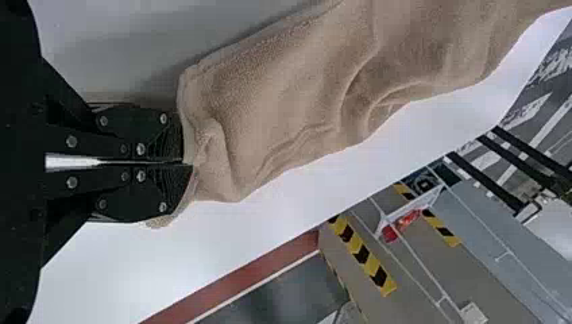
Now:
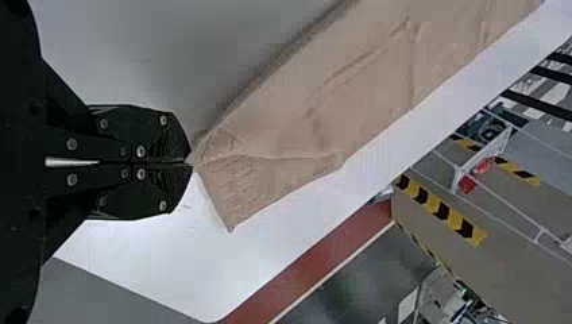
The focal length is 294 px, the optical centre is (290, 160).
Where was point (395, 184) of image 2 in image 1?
hidden
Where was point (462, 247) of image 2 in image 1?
[373, 294]
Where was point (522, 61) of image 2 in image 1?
[439, 145]
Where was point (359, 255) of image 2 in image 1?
[277, 278]
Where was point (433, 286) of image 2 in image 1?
[350, 313]
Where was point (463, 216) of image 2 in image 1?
[380, 264]
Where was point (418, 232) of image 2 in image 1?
[339, 268]
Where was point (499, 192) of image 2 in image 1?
[419, 246]
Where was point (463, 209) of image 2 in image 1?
[381, 257]
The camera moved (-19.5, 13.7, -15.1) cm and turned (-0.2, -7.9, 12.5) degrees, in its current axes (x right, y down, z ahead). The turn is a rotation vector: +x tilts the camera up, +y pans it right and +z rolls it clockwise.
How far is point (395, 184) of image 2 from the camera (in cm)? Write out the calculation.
Same point in image 1: hidden, so can't triangulate
Depth ≈ 246.2 cm
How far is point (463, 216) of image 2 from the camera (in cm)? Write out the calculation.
Same point in image 1: (380, 264)
Lens distortion: small
With the camera's turn undone = (380, 264) rotated by (0.2, 7.9, -12.5) degrees = (448, 241)
Parallax in y = 241 - 216 = 25 px
Pixels from centre = 241 - 160 = 81 px
Depth = (focal length * move down - pixels from centre * move ahead) / parallax = (294 * 13.7 - 81 * (-15.1)) / 25 = (4027.8 - (-1223.1)) / 25 = 5250.9 / 25 = 210.0 cm
